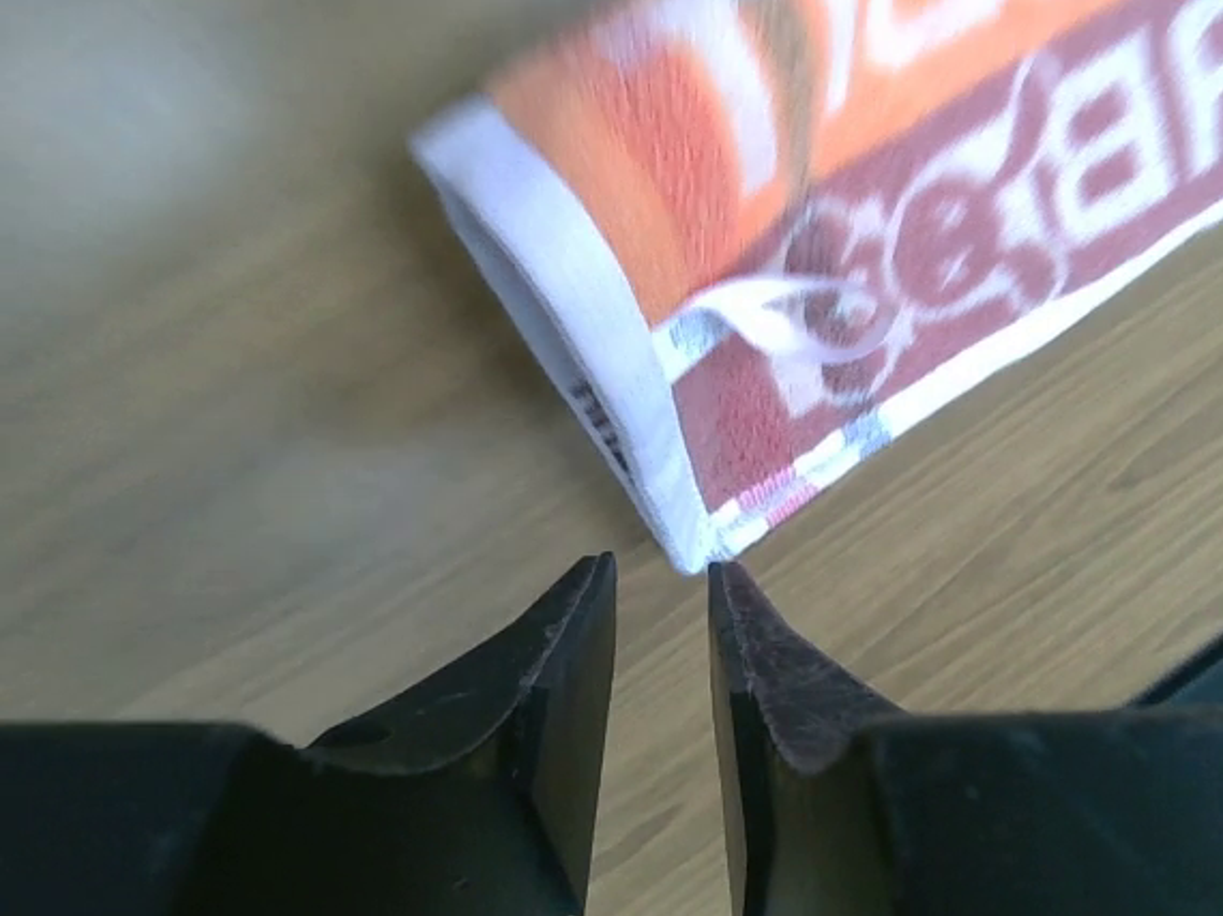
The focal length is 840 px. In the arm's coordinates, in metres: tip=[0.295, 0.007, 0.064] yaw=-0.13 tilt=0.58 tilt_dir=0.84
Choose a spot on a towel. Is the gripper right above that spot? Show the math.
Towel: at (799, 191)
Where the gripper would land: (584, 459)
Offset right in the picture ≈ 0.044 m
Offset up in the picture ≈ 0.060 m
Picture right, in the arm's axes = (cos(yaw), sin(yaw)) = (cos(-0.13), sin(-0.13)) = (0.992, -0.130)
Picture up, in the arm's axes = (-sin(yaw), cos(yaw)) = (0.130, 0.992)
Move = offset right × picture right + offset up × picture up = 0.044 × (0.992, -0.130) + 0.060 × (0.130, 0.992) = (0.051, 0.054) m
Goal = tip + move = (0.295, 0.007) + (0.051, 0.054) = (0.346, 0.061) m
Length of the move = √(0.051² + 0.054²) = 0.074 m
Lined up (within 0.02 m)? 0.074 ≥ 0.02, so no
